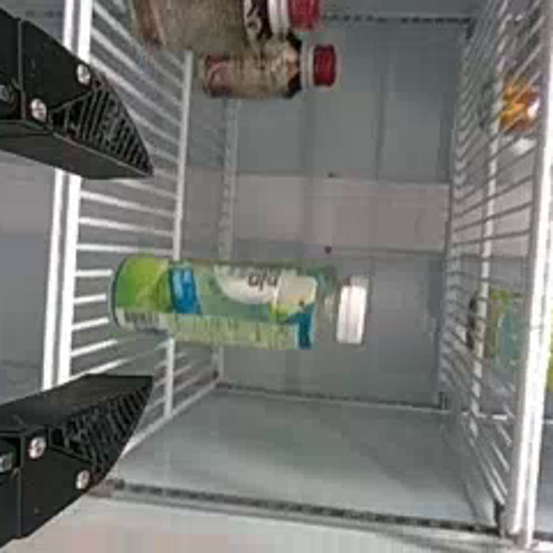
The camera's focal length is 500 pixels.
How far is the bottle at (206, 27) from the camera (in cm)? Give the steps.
Actual span ≈ 12.4 cm
Endpoints: (137, 27), (312, 27)
Apparent span = 312 - 137 = 175 px
Depth = focal length * actual span / apparent span = 500 * 12.4 / 175 = 35.4 cm
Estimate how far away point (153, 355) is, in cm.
45.8
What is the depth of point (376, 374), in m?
0.63
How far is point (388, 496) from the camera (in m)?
0.37
